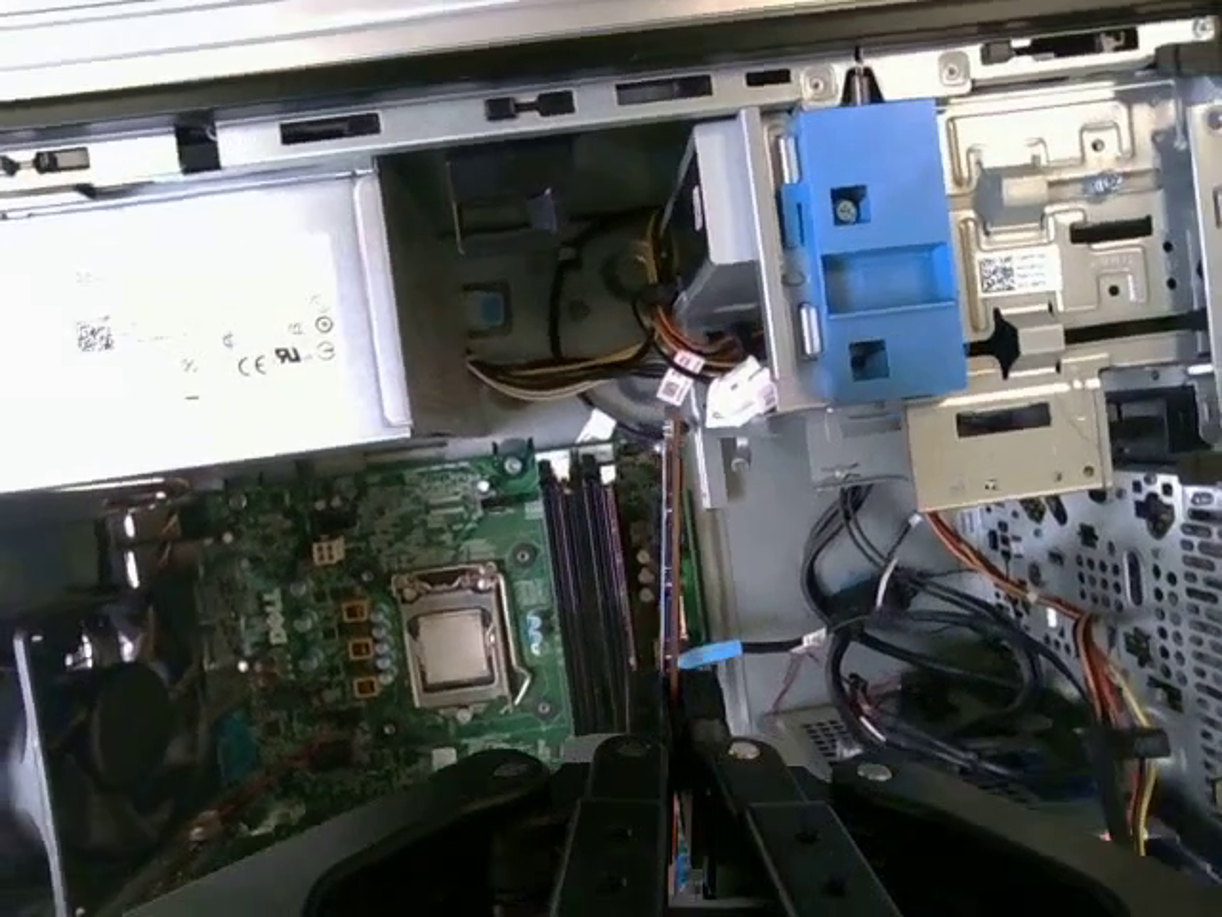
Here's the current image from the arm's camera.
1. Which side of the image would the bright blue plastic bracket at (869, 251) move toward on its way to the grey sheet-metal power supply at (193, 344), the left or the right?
left
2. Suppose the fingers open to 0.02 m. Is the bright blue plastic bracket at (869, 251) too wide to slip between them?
yes
